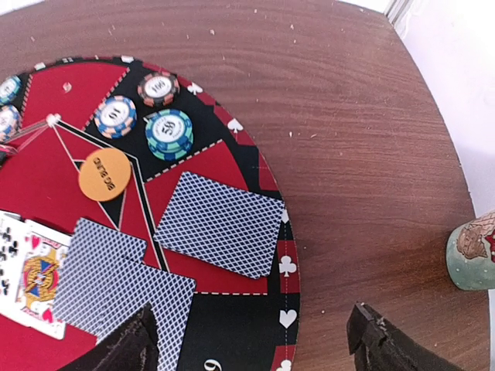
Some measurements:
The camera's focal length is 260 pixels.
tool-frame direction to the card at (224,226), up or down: down
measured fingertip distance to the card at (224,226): 11.2 cm
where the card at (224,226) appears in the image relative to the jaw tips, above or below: above
